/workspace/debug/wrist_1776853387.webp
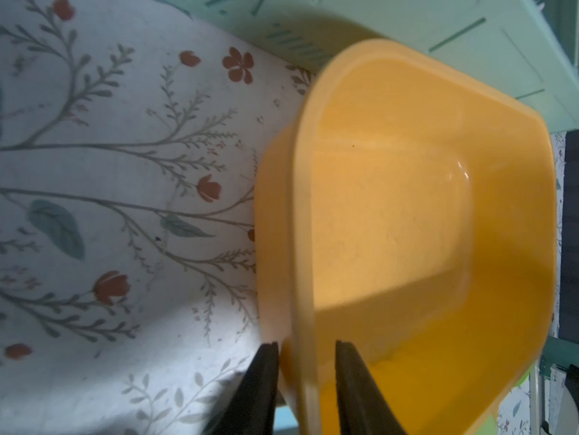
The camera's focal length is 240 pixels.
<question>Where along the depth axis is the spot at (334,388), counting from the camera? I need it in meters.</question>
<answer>0.137 meters</answer>
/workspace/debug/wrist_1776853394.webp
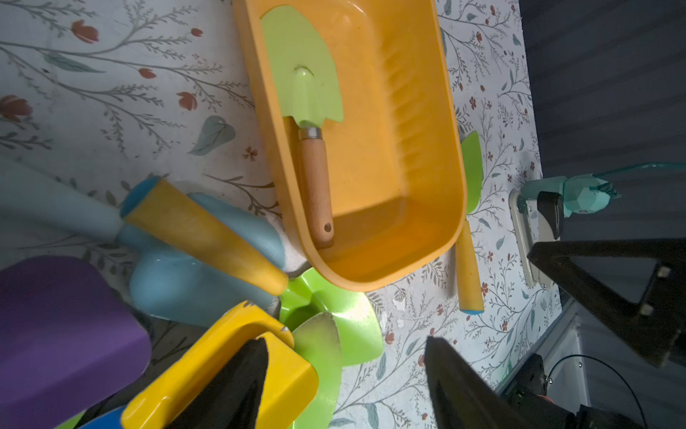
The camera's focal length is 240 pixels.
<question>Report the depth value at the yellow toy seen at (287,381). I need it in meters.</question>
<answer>0.165 meters</answer>
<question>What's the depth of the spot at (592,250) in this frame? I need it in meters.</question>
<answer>0.172 meters</answer>
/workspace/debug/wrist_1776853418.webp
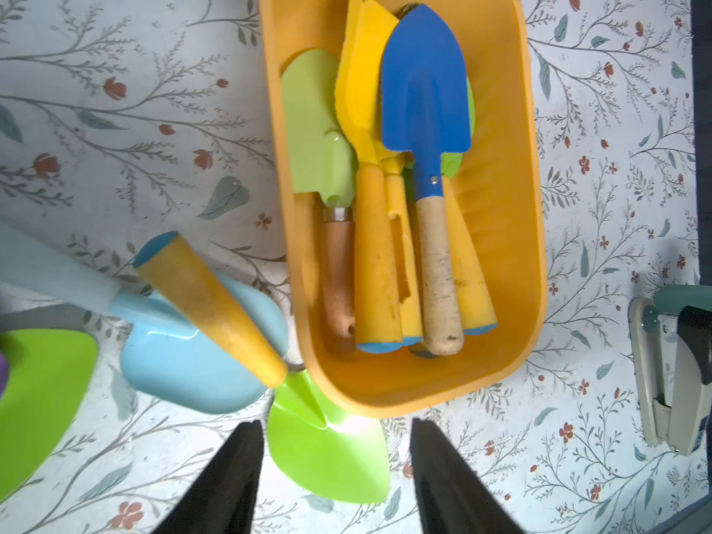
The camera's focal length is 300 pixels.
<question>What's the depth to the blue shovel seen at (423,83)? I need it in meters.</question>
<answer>0.196 meters</answer>
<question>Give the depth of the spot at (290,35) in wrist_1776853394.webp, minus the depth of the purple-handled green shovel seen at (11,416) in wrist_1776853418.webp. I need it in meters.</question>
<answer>0.058 meters</answer>
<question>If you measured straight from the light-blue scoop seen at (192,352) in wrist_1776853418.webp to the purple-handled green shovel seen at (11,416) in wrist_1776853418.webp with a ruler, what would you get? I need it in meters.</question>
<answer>0.087 meters</answer>
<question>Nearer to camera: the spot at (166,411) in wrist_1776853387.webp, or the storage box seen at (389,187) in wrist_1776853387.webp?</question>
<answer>the spot at (166,411) in wrist_1776853387.webp</answer>
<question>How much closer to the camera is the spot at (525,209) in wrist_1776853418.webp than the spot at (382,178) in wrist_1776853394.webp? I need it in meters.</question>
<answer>0.042 meters</answer>
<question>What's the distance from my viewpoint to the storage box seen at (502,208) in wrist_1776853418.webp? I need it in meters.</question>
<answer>0.215 meters</answer>
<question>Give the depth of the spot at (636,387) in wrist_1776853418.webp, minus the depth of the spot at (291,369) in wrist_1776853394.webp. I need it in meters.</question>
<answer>0.189 meters</answer>
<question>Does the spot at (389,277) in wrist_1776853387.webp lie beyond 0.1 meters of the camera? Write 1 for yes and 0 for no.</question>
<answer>1</answer>
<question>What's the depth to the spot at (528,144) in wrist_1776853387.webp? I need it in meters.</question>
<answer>0.172 meters</answer>
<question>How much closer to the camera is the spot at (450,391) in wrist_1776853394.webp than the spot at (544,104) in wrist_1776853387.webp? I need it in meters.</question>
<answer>0.075 meters</answer>
